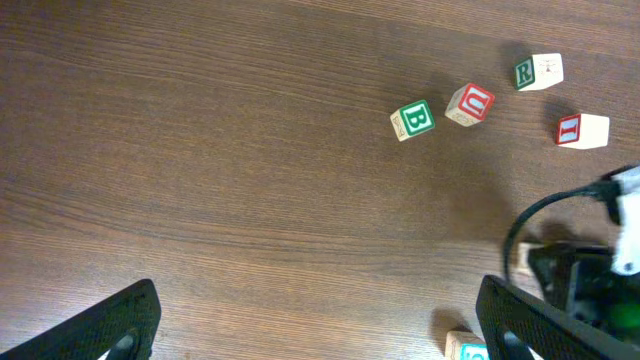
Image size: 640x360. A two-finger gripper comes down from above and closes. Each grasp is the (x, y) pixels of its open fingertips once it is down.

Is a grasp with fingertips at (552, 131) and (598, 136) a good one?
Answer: Yes

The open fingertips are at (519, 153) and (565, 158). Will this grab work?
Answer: No

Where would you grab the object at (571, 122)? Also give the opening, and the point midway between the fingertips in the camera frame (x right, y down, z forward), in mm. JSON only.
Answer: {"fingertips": [[576, 162], [581, 107]], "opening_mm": 62, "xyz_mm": [284, -50, 353]}

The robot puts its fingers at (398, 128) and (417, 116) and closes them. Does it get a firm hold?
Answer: No

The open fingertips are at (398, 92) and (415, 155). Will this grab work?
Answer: Yes

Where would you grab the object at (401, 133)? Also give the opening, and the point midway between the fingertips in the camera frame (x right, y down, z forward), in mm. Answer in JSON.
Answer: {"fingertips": [[383, 139], [431, 106]], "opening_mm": 63, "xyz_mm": [92, -61, 342]}

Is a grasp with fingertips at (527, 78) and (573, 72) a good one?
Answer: No

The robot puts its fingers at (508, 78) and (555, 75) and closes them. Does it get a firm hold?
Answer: Yes

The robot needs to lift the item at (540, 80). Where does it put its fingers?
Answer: [[527, 52], [532, 102]]

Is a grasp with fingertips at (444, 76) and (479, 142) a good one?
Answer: Yes

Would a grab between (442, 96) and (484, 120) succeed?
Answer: Yes

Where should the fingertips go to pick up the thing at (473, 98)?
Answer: [[445, 131], [482, 85]]

